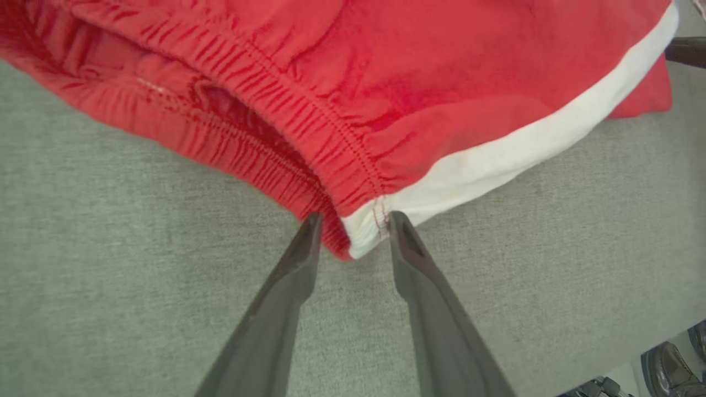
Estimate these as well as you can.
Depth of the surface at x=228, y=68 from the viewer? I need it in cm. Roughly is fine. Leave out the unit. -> 9
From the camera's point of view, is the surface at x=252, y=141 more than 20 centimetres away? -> No
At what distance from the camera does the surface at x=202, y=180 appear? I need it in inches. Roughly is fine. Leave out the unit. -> 4
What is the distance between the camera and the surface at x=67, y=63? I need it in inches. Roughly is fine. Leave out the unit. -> 3
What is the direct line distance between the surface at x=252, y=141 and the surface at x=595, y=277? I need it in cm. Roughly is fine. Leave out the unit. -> 19
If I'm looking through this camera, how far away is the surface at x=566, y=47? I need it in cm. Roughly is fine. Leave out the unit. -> 12
